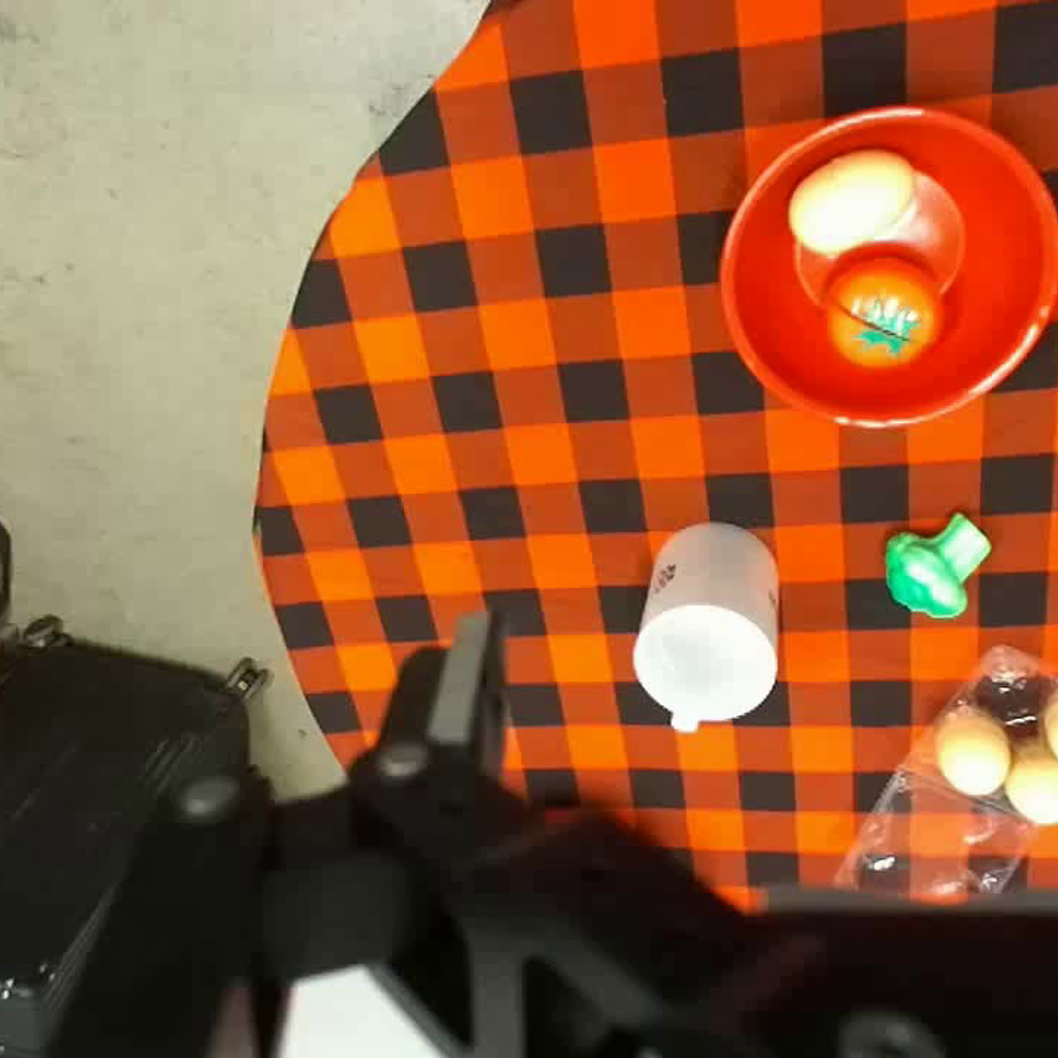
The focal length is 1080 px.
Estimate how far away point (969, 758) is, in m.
0.69
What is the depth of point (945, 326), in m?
0.60
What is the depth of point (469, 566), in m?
0.75
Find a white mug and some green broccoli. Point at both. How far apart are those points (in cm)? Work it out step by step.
White mug: at (707, 623), depth: about 61.6 cm
Green broccoli: at (932, 565), depth: about 65.2 cm
Gap in the image plane: about 14.3 cm
Depth gap = 65.2 - 61.6 = 3.6 cm
Straight-line distance = sqrt(gap in the image plane^2 + depth gap^2) = sqrt(14.3^2 + 3.6^2) = 14.7 cm
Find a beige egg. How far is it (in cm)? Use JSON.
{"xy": [853, 202], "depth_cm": 54.1}
